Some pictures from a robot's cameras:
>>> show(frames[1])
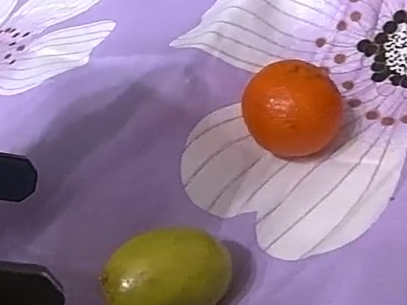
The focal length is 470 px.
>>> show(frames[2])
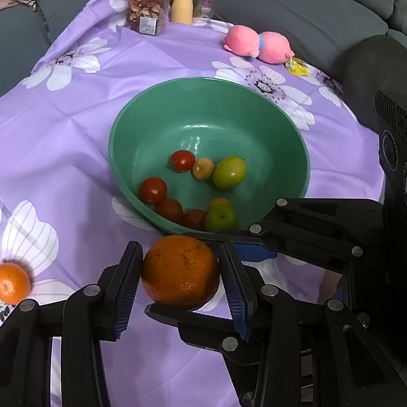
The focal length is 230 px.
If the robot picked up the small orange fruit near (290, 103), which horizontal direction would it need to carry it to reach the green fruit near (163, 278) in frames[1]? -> left
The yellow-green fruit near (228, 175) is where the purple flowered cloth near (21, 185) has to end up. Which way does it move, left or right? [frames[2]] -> right
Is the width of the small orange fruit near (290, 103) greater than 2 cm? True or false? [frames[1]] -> true
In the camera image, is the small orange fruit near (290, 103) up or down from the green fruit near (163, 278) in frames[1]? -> up
